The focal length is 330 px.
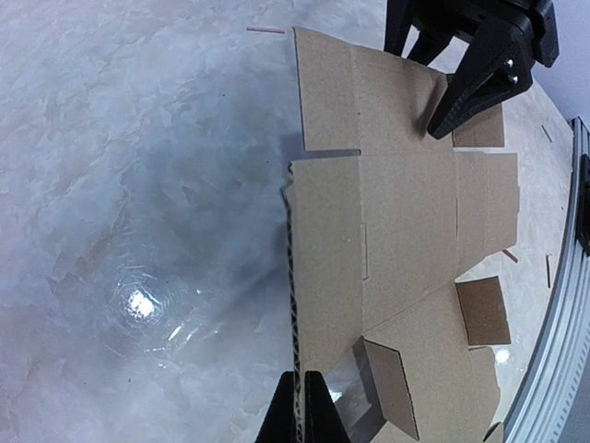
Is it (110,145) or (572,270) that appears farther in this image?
(572,270)

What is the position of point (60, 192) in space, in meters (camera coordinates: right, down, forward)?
(-0.157, -0.020, 0.178)

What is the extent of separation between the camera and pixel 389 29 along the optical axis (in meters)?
0.17

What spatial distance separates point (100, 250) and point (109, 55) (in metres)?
0.16

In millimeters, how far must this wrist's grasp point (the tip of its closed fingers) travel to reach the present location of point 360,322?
80

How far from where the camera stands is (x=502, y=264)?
28.0cm

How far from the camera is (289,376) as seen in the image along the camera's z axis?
0.288 ft

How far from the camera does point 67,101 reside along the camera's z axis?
192 millimetres

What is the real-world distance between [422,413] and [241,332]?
5.43 inches

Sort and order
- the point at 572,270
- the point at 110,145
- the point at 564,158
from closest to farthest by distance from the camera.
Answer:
1. the point at 110,145
2. the point at 572,270
3. the point at 564,158

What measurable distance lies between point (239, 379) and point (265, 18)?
0.30m

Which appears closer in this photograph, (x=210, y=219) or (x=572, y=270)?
(x=210, y=219)

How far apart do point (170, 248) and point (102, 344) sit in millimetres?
76

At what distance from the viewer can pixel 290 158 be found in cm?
23.5

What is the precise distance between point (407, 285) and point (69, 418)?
23.4cm

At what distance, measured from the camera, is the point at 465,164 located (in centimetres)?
21.6

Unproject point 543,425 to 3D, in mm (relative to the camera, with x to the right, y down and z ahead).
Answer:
(293, 240, 252)

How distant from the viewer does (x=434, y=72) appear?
18.8cm

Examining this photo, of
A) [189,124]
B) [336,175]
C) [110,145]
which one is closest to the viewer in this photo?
[336,175]

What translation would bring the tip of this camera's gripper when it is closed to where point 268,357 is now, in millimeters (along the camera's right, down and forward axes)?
(-19, 36, 102)

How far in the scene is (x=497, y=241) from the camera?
26.0 centimetres

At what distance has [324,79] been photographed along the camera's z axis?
0.449ft

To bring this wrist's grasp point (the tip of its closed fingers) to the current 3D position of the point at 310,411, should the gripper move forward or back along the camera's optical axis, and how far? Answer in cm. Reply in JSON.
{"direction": "back", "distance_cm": 2.4}

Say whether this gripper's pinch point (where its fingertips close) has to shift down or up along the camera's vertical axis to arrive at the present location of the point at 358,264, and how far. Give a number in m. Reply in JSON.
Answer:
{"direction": "up", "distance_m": 0.030}

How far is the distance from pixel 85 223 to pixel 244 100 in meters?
0.15

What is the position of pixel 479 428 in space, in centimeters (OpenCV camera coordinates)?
(16.7, 18.8, 22.1)

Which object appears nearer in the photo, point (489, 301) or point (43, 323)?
point (43, 323)
